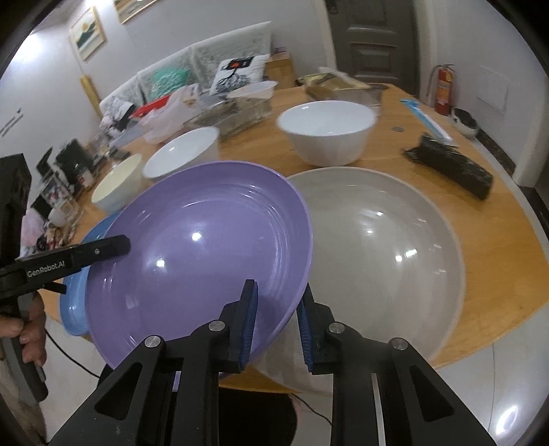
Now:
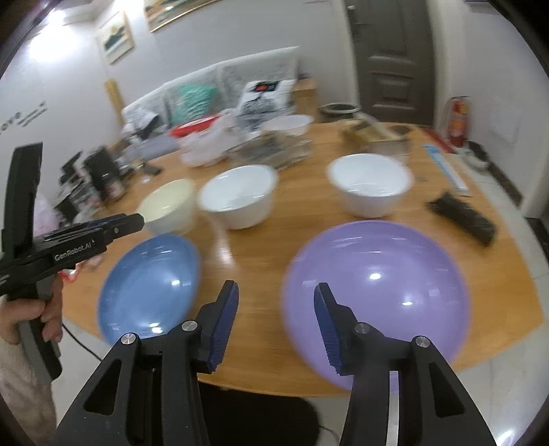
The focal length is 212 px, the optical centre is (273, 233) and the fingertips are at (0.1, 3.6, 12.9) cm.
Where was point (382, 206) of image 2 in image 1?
[342, 149]
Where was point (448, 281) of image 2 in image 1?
[438, 239]
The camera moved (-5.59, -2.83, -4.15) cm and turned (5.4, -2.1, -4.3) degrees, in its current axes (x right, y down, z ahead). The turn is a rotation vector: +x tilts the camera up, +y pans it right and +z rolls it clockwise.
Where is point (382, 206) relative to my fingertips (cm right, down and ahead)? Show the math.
Match in image 1: (342, 149)
Lens distortion: too large to triangulate
Depth by eye ≈ 24.8 cm
Right of the camera ≈ 14.1 cm
Down from the camera ≈ -3.5 cm
Offset = (right, down, depth) − fingertips = (14.1, -3.5, 24.8) − (0.1, 3.6, 12.9) = (14.0, -7.1, 11.9) cm
Would closing now pinch that exact spot? no
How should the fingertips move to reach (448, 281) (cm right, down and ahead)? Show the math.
Match in image 1: (438, 239)
Lens distortion: too large to triangulate
Depth by eye ≈ 17.3 cm
Right of the camera ≈ 19.7 cm
Down from the camera ≈ 5.4 cm
Offset = (right, down, depth) − fingertips = (19.7, 5.4, 17.3) − (0.1, 3.6, 12.9) = (19.6, 1.8, 4.4) cm
Would closing now pinch that exact spot? no
